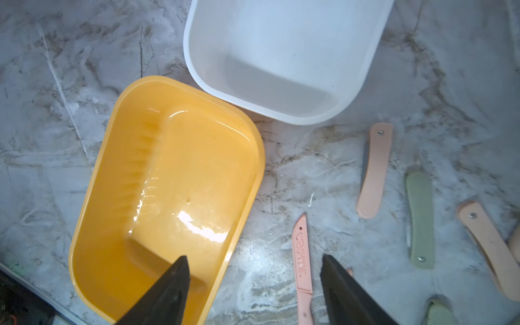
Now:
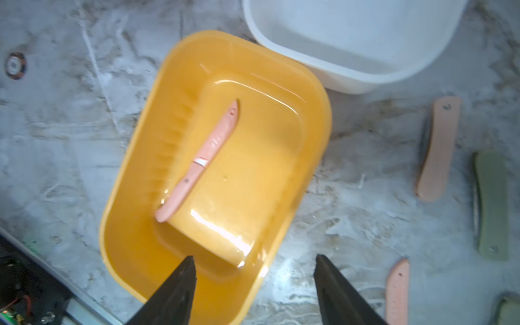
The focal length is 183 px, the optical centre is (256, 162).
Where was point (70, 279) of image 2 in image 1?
[53, 297]
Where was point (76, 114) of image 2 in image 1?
[47, 143]
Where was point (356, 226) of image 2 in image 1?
[307, 241]
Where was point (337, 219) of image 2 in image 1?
[290, 236]
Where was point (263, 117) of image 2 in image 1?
[220, 144]
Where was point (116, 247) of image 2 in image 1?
[84, 274]
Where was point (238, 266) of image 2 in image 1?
[204, 279]
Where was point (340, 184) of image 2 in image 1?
[292, 204]
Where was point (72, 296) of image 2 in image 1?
[56, 313]
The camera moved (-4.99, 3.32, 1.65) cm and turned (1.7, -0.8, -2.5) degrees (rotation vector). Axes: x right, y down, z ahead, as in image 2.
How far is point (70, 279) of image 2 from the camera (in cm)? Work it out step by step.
In image 1: (53, 297)
Lens distortion: small, but non-square pixels can throw off triangulation
Depth ≈ 27.4 cm
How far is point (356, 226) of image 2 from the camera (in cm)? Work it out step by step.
In image 1: (307, 241)
Lens distortion: small
Corrected for the turn = (307, 241) rotated by (-1.7, 0.8, 2.5) degrees = (307, 250)
Shift in x = 307 - 356 = -49 px
Pixels from centre = 307 - 256 = 51 px
Depth = (focal length × move right - pixels from centre × move ahead) / shift = (183 × (-4.99) - 51 × 1.65) / (-49) = (-913.17 - 84.15) / (-49) = -997.32 / (-49) = 20.4 cm
